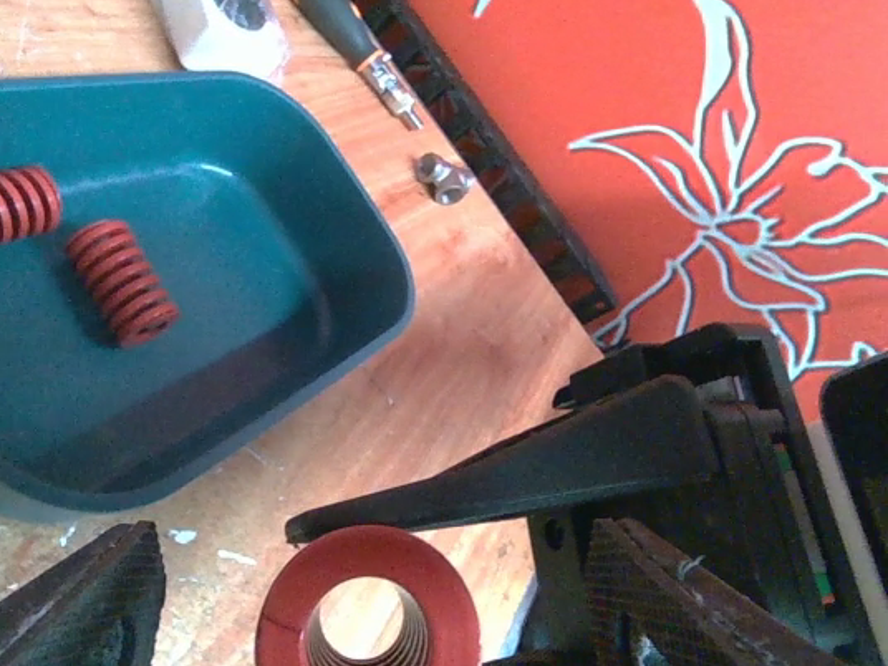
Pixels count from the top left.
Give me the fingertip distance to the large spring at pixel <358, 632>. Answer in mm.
247 mm
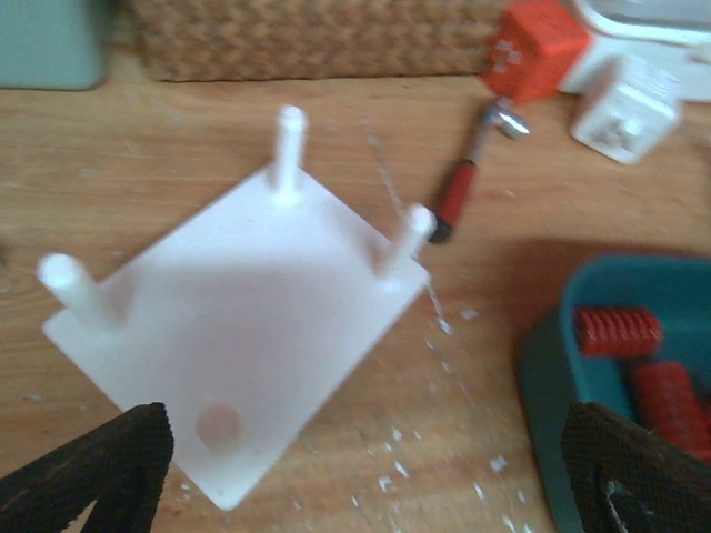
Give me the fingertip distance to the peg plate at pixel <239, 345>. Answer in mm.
131 mm
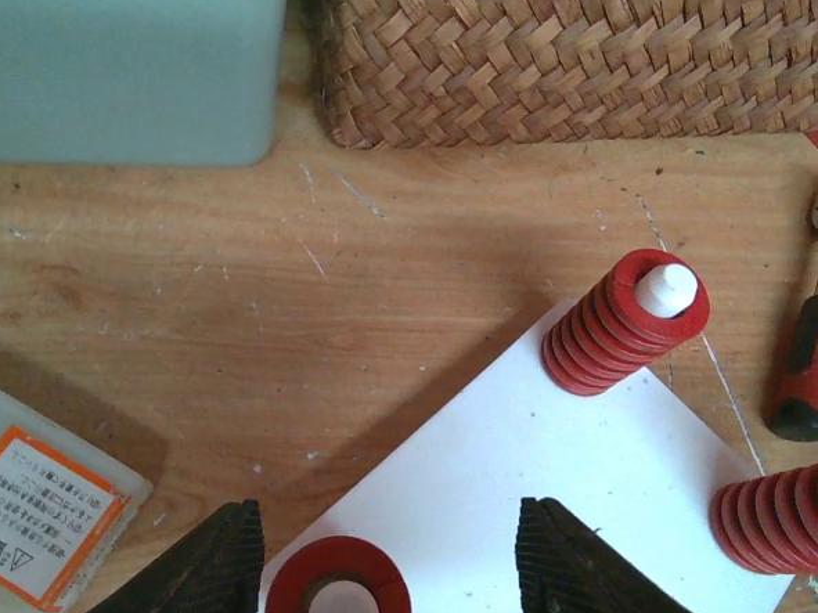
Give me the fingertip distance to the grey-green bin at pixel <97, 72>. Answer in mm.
161 mm
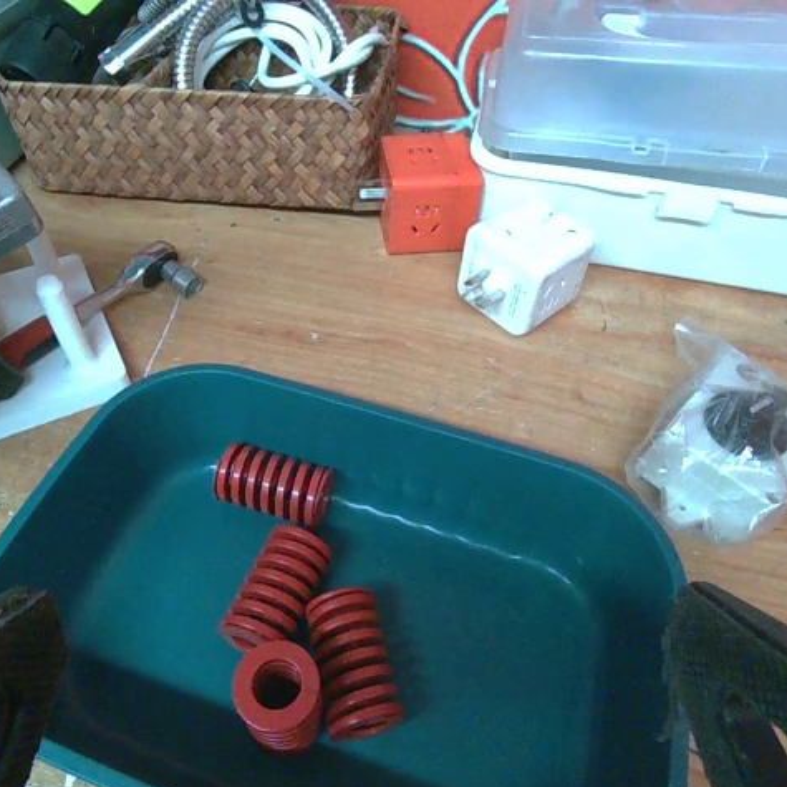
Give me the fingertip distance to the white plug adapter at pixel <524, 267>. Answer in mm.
301 mm
